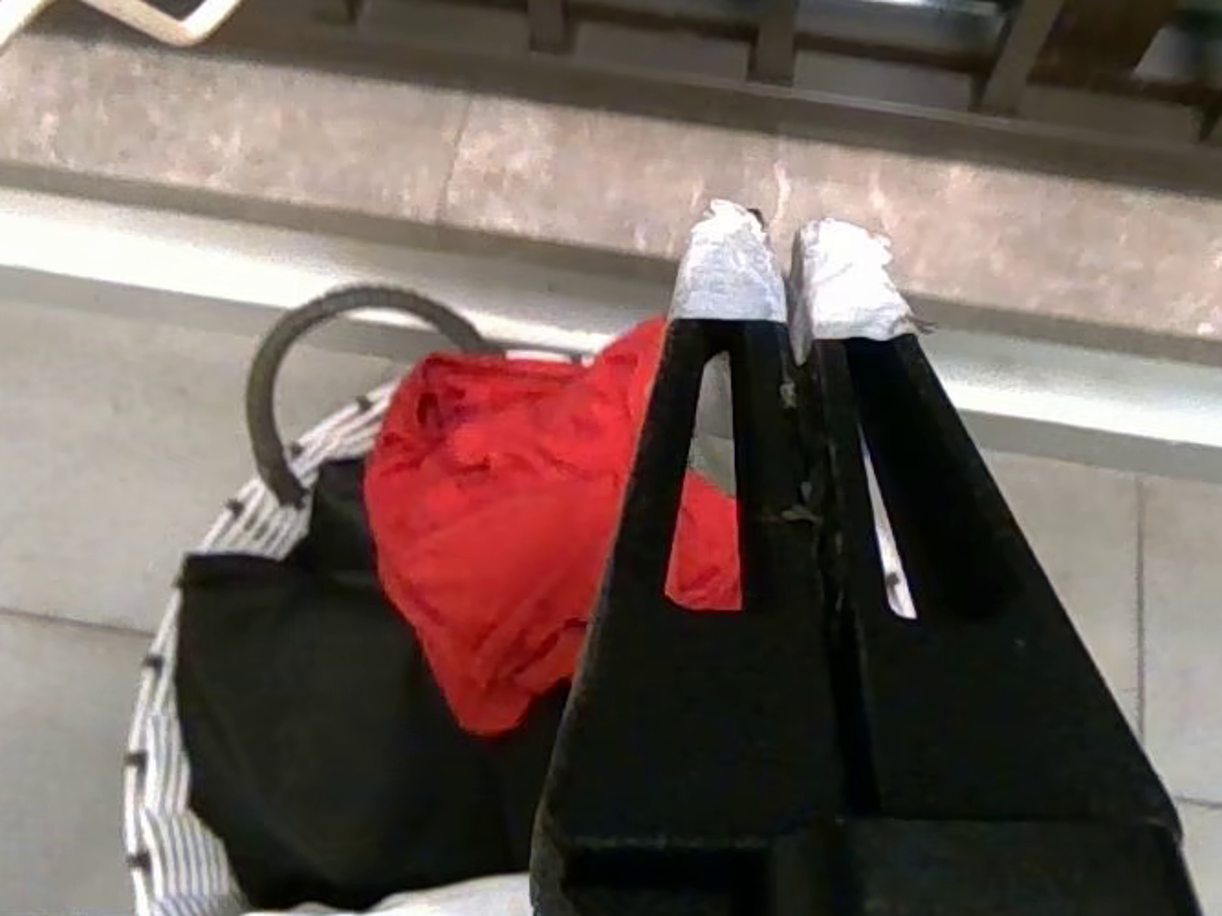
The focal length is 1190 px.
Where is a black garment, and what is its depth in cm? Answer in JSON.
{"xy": [360, 801], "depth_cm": 52.7}
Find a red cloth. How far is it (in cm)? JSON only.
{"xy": [499, 462], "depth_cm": 54.5}
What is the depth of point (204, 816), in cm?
55.2
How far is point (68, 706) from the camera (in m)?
0.847
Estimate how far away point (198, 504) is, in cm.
91.1
